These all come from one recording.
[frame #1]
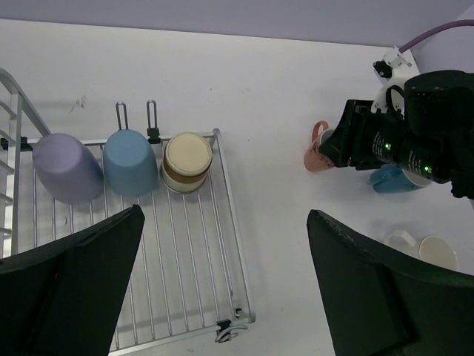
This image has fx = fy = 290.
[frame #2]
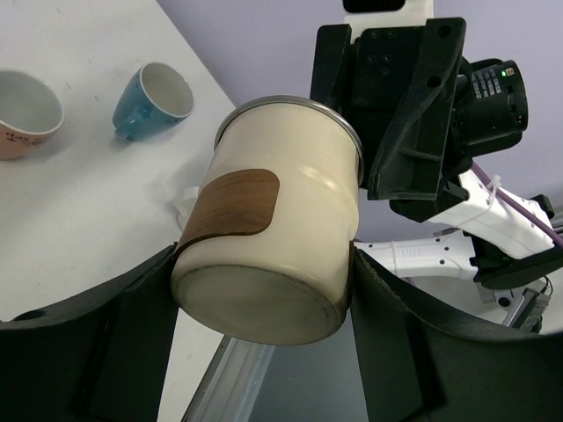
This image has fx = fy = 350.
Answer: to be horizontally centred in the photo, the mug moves right.
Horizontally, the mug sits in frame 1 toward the right.
